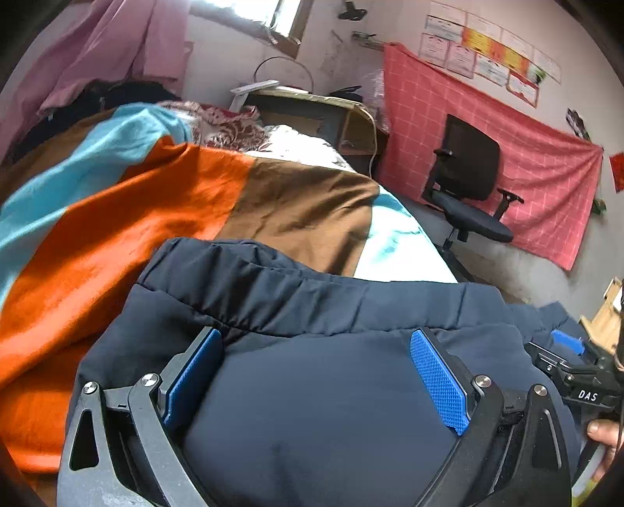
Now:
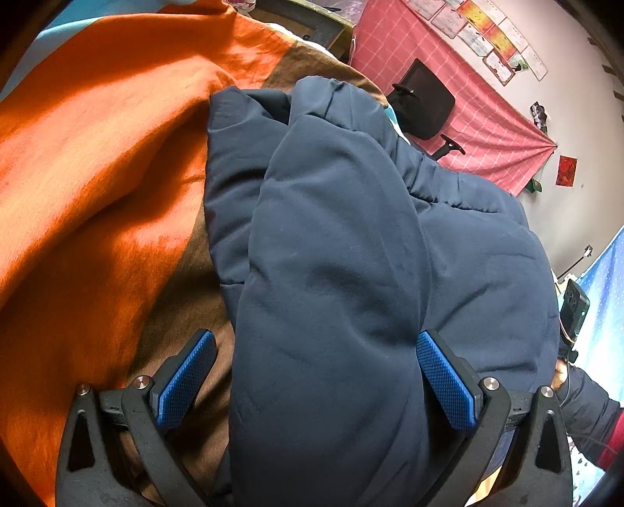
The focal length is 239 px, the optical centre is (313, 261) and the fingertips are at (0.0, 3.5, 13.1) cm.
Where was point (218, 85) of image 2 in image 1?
[166, 238]
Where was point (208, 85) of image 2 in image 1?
[150, 245]
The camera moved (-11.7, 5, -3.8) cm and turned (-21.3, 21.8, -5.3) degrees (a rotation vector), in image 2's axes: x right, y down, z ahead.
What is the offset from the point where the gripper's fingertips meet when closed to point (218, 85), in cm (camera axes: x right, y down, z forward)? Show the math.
Same point in image 1: (166, 238)
Lens distortion: too large to triangulate
Estimated depth ~ 12.9 cm
Right of the camera ~ -6.9 cm
Down from the camera ~ -12.9 cm
Offset = (right, down, depth) - fingertips = (-6.9, -12.9, 12.9) - (0.0, 3.5, 13.1) = (-6.9, -16.4, -0.2) cm
Between the fingers? no
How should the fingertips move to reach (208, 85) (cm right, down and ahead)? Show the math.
Same point in image 1: (150, 245)
Lens distortion: too large to triangulate
Estimated depth ~ 11.9 cm
Right of the camera ~ -7.2 cm
Down from the camera ~ -12.0 cm
Offset = (right, down, depth) - fingertips = (-7.2, -12.0, 11.9) - (0.0, 3.5, 13.1) = (-7.2, -15.5, -1.2) cm
Between the fingers? no
